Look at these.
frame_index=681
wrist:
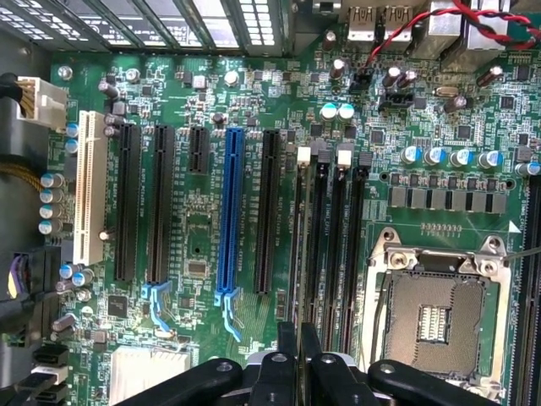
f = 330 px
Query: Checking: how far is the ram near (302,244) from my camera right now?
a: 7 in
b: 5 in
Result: a
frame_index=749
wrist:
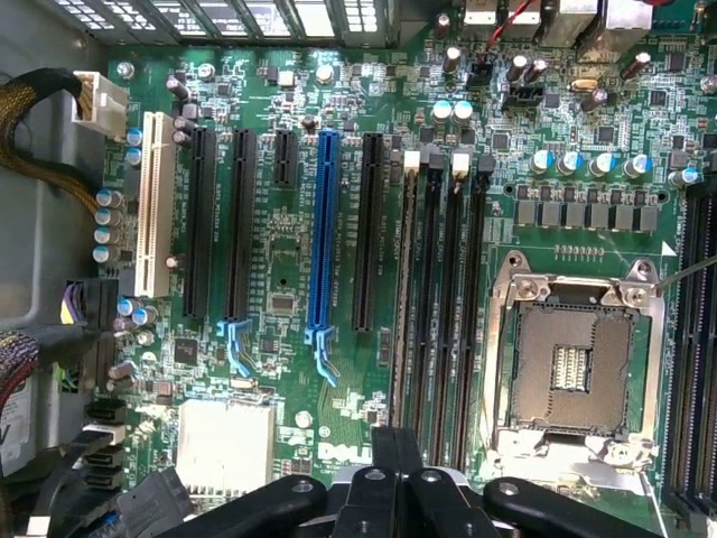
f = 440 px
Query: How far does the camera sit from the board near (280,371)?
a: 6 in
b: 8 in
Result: b
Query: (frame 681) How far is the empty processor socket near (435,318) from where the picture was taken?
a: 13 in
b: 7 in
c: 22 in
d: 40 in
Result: b
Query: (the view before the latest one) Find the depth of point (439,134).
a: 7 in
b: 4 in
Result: a
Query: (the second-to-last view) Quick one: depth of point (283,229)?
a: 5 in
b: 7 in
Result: b
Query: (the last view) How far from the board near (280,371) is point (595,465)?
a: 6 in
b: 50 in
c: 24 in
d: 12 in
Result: a
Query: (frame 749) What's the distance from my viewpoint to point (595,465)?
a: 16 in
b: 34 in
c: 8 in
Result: c
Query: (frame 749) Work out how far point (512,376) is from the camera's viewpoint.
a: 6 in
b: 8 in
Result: b
